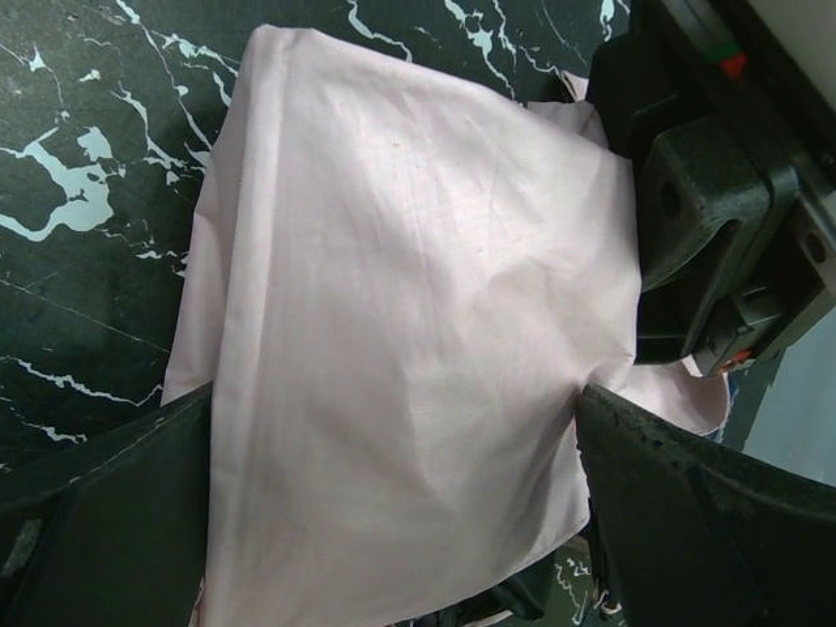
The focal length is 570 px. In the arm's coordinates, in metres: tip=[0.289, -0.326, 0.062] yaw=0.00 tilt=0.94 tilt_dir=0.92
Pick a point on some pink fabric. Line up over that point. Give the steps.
Pink fabric: pixel (409, 301)
Spot straight below the gripper: (404, 385)
Gap right in the picture ≈ -0.022 m
Gap up in the picture ≈ 0.028 m
Picture right, in the arm's axes = (cos(yaw), sin(yaw)) = (cos(0.00), sin(0.00)) = (1.000, 0.000)
Picture up, in the arm's axes = (-sin(yaw), cos(yaw)) = (0.000, 1.000)
Move = gap right × picture right + gap up × picture up = -0.022 × (1.000, 0.000) + 0.028 × (0.000, 1.000) = (-0.022, 0.028) m
Goal = tip + move = (0.289, -0.326) + (-0.022, 0.028) = (0.267, -0.298) m
Length of the move = √((-0.022)² + 0.028²) = 0.036 m
Lined up to begin with (within 0.02 m)? 0.036 ≥ 0.02, so no
